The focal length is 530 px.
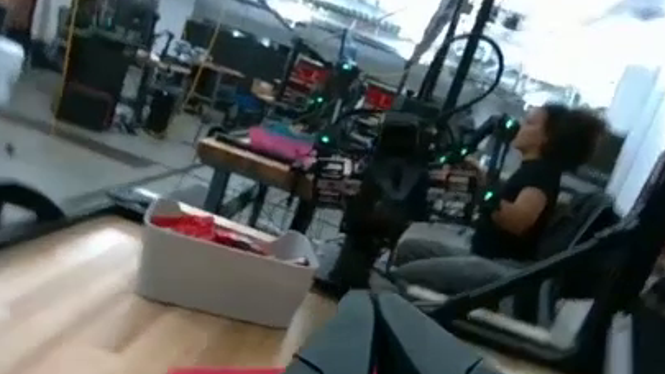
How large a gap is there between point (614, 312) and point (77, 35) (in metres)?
5.336

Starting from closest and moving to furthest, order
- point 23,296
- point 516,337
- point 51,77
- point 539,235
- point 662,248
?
point 23,296
point 662,248
point 516,337
point 539,235
point 51,77

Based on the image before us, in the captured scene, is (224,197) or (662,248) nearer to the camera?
(662,248)

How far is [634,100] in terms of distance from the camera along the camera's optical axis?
4404 mm

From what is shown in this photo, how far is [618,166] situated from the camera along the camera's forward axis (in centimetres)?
439.6

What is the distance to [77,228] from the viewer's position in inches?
26.77

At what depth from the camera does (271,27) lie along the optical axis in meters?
4.965

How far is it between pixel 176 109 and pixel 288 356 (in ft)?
16.486

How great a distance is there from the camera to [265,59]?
5.025 m

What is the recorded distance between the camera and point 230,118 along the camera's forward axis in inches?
204.35

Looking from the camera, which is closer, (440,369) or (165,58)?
(440,369)

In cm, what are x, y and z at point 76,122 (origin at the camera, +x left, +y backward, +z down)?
(247.2, -514.9, -62.0)

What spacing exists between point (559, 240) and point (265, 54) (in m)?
3.658

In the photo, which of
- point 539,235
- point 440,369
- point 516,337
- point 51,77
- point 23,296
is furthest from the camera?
point 51,77

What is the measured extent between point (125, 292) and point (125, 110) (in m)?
5.101

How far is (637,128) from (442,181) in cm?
446.0

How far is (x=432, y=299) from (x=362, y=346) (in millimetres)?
796

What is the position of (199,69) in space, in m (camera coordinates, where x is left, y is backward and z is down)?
(1.263, -5.125, -1.106)

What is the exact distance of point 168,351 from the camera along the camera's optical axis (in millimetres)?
472

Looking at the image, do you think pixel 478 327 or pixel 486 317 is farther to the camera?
pixel 486 317

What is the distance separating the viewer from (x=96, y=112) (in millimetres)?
5178

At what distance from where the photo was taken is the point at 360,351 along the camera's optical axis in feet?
0.246

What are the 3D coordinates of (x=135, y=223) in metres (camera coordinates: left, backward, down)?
(0.288, -0.773, 0.055)
